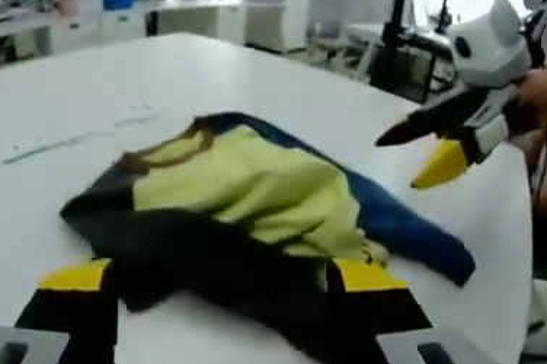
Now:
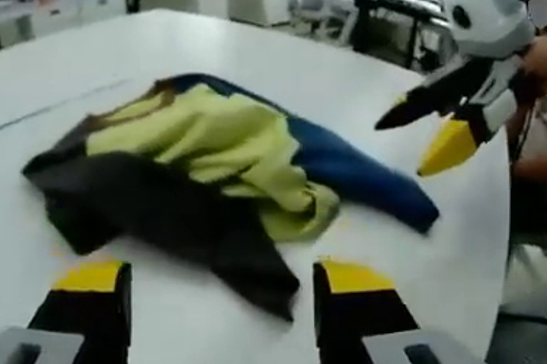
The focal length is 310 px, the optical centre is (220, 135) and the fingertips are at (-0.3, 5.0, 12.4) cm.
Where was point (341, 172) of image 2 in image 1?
[390, 227]
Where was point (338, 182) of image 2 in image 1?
[388, 237]
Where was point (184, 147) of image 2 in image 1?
[248, 205]
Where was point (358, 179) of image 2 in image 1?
[406, 235]
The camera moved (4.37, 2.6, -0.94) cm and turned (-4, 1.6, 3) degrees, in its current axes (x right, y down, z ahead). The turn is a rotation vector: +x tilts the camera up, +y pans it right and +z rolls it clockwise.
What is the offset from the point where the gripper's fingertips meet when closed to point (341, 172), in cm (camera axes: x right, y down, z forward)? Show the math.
In image 1: (390, 227)
Lens distortion: too large to triangulate
Depth by eye: about 25.6 cm
Right of the camera: about 10.6 cm
Down from the camera: about 3.3 cm
From the fingertips = (right, down, depth) - fingertips = (10.6, 3.3, 25.6) - (-0.3, 5.0, 12.4) = (10.9, -1.7, 13.2) cm
Between the fingers? no
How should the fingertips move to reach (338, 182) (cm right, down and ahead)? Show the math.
In image 1: (388, 237)
Lens distortion: too large to triangulate
Depth by eye: about 25.5 cm
Right of the camera: about 10.3 cm
Down from the camera: about 4.2 cm
From the fingertips = (right, down, depth) - fingertips = (10.3, 4.2, 25.5) - (-0.3, 5.0, 12.4) = (10.6, -0.8, 13.1) cm
Between the fingers? no
